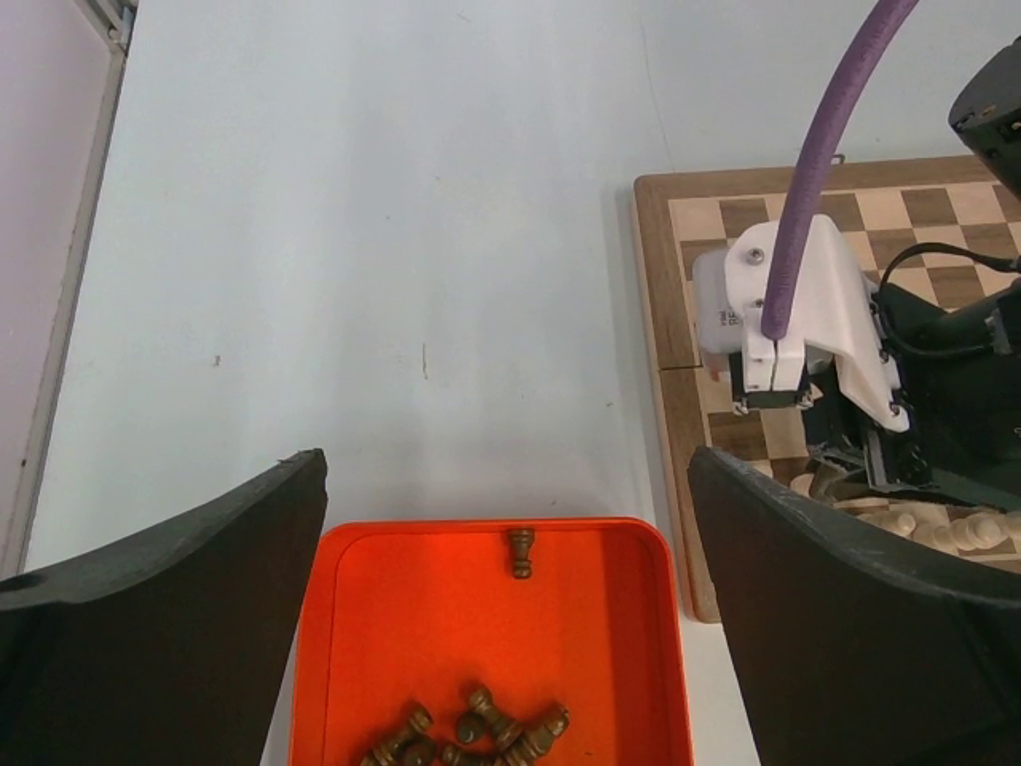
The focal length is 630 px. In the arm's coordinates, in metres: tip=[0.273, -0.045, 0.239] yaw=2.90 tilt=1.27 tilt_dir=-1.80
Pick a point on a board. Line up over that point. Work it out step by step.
Board: at (887, 206)
Where the gripper would land: (528, 565)
Offset right in the picture ≈ 0.241 m
Offset up in the picture ≈ 0.225 m
Picture right, in the arm's axes = (cos(yaw), sin(yaw)) = (cos(2.90), sin(2.90)) = (-0.971, 0.239)
Picture up, in the arm's axes = (-sin(yaw), cos(yaw)) = (-0.239, -0.971)
Move = offset right × picture right + offset up × picture up = 0.241 × (-0.971, 0.239) + 0.225 × (-0.239, -0.971) = (-0.288, -0.161) m
New position = tip + move = (0.273, -0.045) + (-0.288, -0.161) = (-0.015, -0.206) m
Distance to move = √((-0.288)² + (-0.161)²) = 0.330 m
Lined up before the move (within 0.02 m)? 0.330 ≥ 0.02, so no
